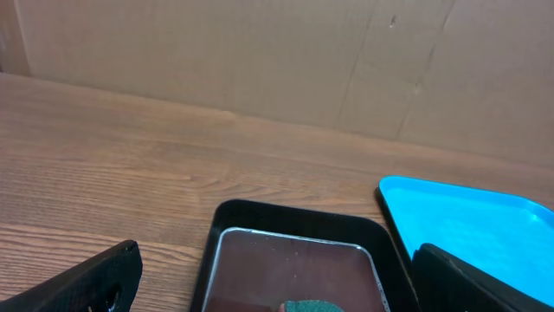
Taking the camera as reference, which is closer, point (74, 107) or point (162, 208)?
point (162, 208)

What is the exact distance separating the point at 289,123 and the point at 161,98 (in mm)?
280

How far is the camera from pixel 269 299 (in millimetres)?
255

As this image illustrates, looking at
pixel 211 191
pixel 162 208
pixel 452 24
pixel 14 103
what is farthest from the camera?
pixel 452 24

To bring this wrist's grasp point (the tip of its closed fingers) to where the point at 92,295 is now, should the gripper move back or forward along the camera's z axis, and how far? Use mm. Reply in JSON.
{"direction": "back", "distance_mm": 24}

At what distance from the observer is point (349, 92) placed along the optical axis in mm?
595

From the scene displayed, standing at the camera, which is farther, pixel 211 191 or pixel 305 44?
pixel 305 44

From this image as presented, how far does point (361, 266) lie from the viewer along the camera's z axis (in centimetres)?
30.7

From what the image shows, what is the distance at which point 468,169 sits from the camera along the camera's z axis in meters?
0.579

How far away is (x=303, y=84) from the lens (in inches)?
23.12

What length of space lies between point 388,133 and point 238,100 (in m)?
0.344

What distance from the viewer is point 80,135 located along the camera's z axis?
1.400 ft

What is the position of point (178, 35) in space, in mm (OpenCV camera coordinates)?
(-192, -233, 541)

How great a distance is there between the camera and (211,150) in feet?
1.516

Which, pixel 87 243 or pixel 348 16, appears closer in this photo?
pixel 87 243

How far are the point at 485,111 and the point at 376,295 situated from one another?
545mm

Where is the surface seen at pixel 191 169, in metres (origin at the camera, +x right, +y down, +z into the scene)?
(-0.125, 0.019, 0.408)

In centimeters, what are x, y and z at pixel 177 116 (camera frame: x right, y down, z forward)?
(-19.4, -7.7, 54.1)

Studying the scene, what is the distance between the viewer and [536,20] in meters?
0.529

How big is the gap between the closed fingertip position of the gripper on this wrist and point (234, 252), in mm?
211

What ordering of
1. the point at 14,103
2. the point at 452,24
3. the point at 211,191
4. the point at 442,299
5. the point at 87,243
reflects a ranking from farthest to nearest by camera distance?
the point at 452,24
the point at 14,103
the point at 211,191
the point at 87,243
the point at 442,299

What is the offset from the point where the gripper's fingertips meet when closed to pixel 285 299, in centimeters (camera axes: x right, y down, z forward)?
(0.8, 9.8, 16.3)

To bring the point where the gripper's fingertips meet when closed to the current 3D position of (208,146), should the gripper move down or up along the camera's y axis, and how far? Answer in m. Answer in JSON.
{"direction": "up", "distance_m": 0.051}

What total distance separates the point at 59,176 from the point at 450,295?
0.414 m

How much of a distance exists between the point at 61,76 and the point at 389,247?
0.686 m

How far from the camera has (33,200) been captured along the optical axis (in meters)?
0.304

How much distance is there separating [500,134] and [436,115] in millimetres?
168
